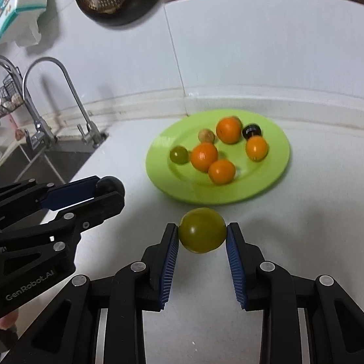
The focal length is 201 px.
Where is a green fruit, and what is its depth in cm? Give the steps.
Position in the image: (202, 230)
Edge pixels: (193, 209), (210, 251)
Apparent span = sqrt((210 - 193)^2 + (251 - 209)^2) = 45 px
True span ≈ 2.7 cm
Distance = focal length * true span / apparent span = 201 * 2.7 / 45 = 12.1 cm
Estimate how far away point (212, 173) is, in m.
0.249
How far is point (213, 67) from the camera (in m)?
0.336
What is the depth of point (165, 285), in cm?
7.2
